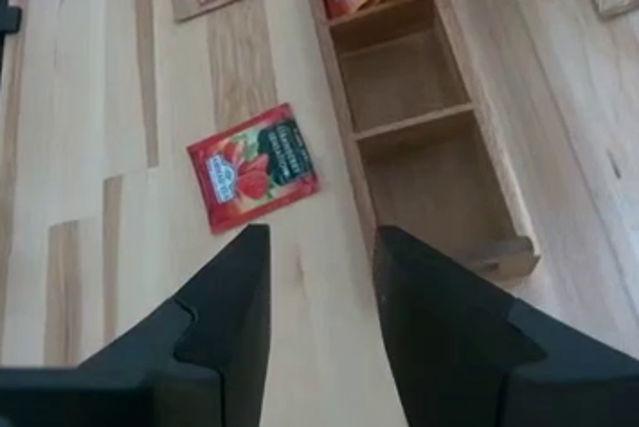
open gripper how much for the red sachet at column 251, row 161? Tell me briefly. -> roughly 7.3cm
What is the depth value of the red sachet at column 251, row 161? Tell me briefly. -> It's roughly 38.0cm from the lens.
